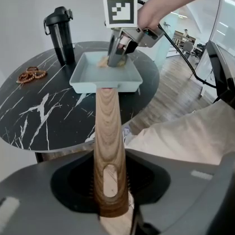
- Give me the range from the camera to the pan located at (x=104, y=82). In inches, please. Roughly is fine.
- 6 inches
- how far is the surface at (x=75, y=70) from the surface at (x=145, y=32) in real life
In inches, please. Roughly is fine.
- 8 inches
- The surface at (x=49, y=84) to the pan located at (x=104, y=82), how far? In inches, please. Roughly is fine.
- 7 inches
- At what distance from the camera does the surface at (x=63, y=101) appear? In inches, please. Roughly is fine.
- 7 inches
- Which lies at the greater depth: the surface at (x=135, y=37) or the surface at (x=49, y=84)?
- The surface at (x=49, y=84)
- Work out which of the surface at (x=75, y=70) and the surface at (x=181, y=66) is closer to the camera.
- The surface at (x=75, y=70)
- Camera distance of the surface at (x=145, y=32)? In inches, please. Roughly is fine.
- 6 inches
